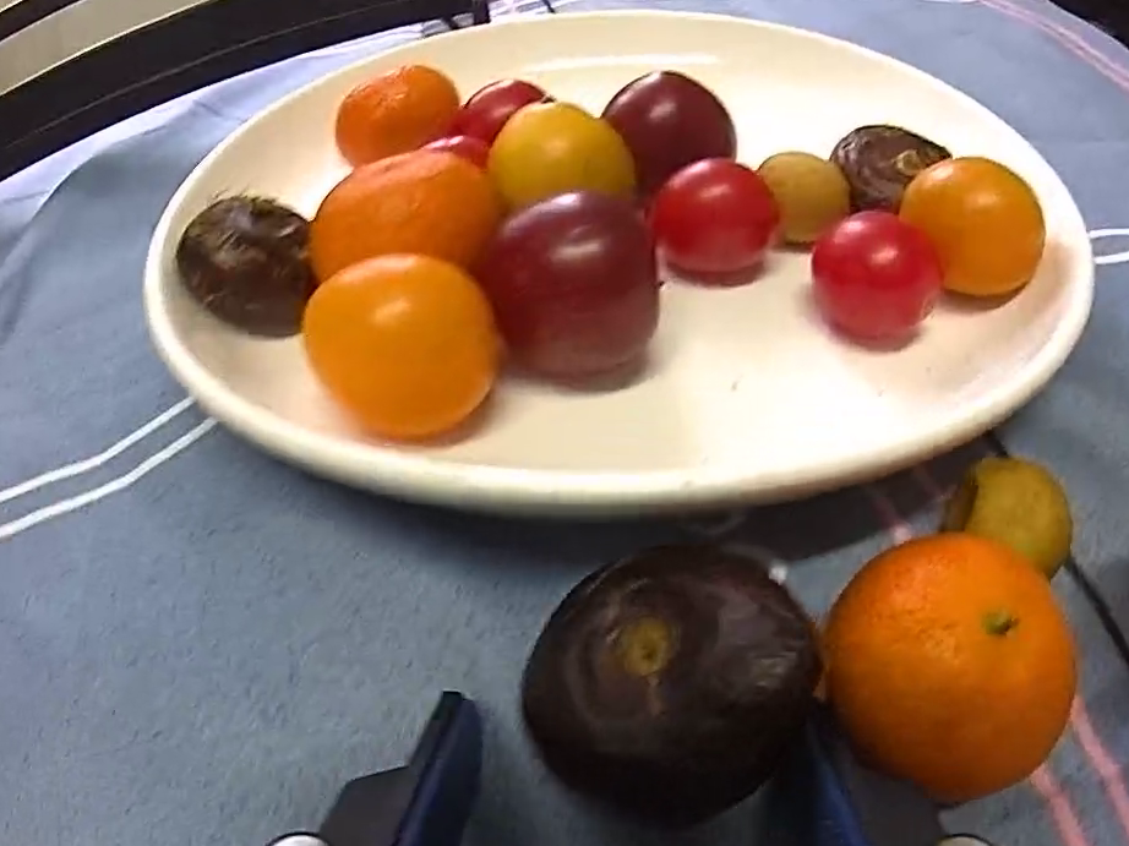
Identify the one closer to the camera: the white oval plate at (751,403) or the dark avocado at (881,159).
The white oval plate
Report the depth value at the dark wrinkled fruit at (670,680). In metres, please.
0.101 m
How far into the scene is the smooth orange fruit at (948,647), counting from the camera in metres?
0.095 m
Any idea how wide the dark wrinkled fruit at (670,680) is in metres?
0.041 m
